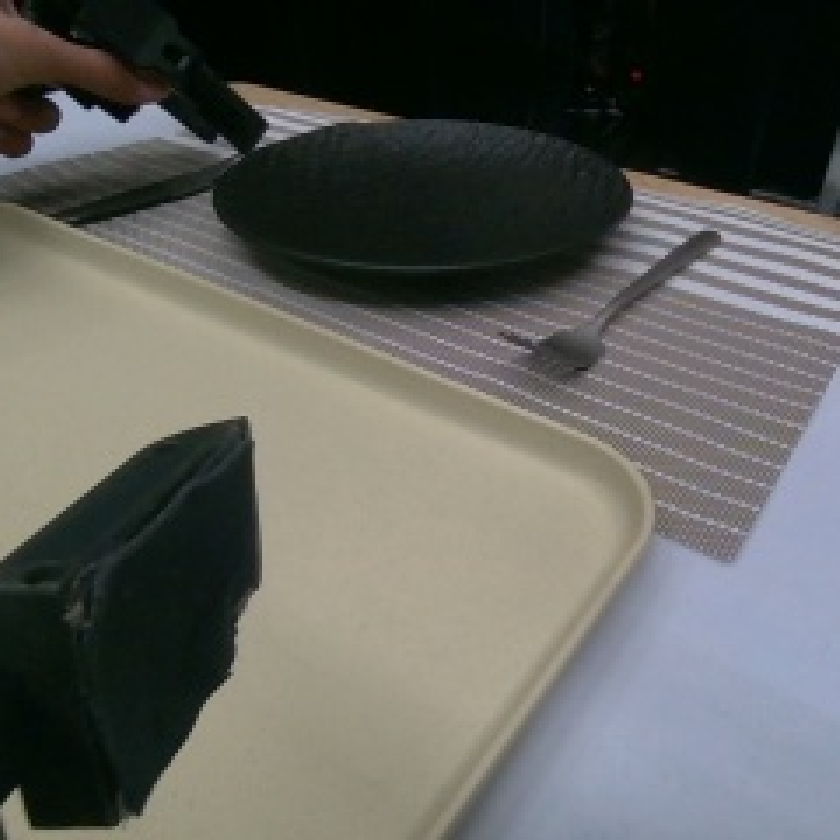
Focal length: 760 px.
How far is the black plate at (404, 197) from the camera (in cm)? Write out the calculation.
Physical span ≈ 20.3 cm
Edge pixels: (215, 197), (631, 197)
Span in pixels = 631 − 215 = 416 px
Distance = focal length × physical span / span in pixels = 760 × 20.3 / 416 = 37.1 cm
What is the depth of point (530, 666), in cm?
18.5
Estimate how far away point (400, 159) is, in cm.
44.0
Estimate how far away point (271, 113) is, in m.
0.556
